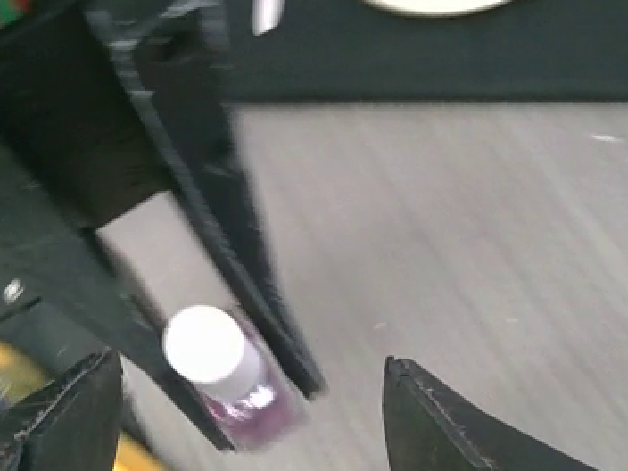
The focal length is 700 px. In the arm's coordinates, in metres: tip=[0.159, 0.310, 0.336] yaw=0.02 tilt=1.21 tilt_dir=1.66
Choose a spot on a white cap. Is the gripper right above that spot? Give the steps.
White cap: pixel (209, 348)
Where the gripper would land: (248, 369)
Offset right in the image ≈ -0.006 m
Offset up in the image ≈ 0.002 m
Image right, in the arm's axes = (cos(yaw), sin(yaw)) = (cos(0.02), sin(0.02)) = (1.000, 0.020)
Image up, in the arm's axes = (-sin(yaw), cos(yaw)) = (-0.020, 1.000)
Move = offset right × image right + offset up × image up = -0.006 × (1.000, 0.020) + 0.002 × (-0.020, 1.000) = (-0.006, 0.002) m
Goal = tip + move = (0.159, 0.310) + (-0.006, 0.002) = (0.153, 0.312) m
Length of the move = √((-0.006)² + 0.002²) = 0.006 m
Lined up (within 0.02 m)? 0.006 < 0.02, so yes
